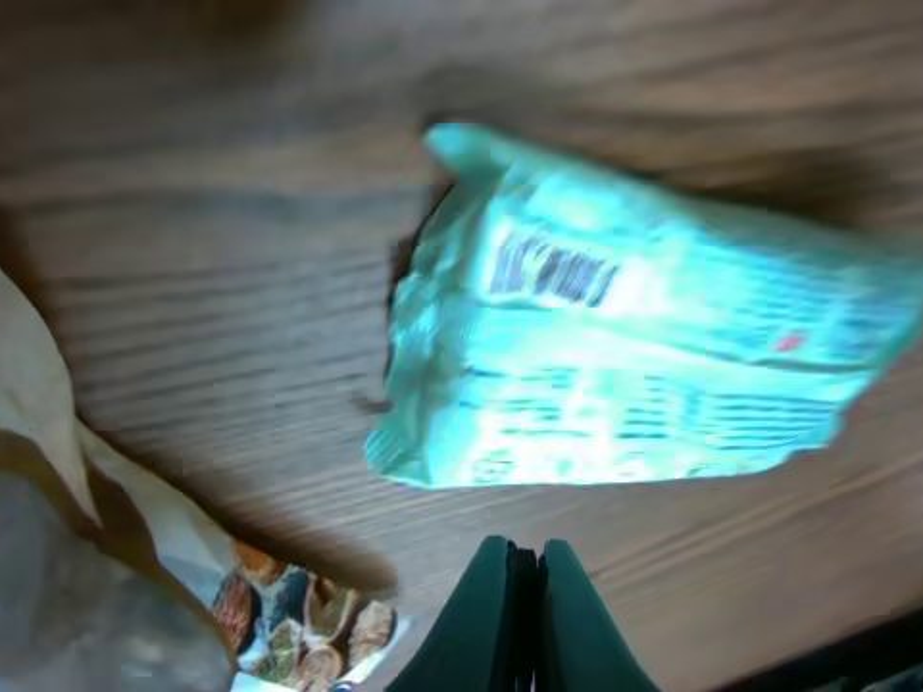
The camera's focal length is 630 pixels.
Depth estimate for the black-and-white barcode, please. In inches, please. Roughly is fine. 4 inches
